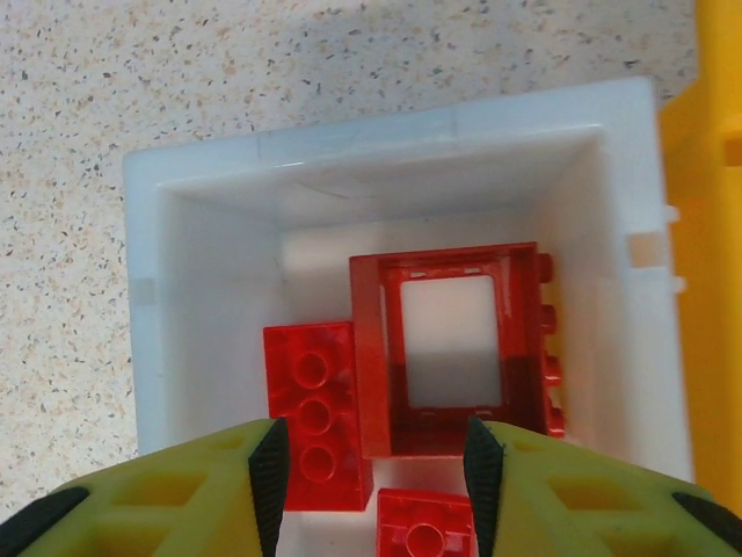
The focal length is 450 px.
Q1. If the image were rotated by two quarter turns, would the white bin near (209,197) sit on the left or right?
A1. right

Q2. If each half of the frame held a separate inventory, which half's inventory, right or left, would contain the white bin near (209,197)?
A2. left

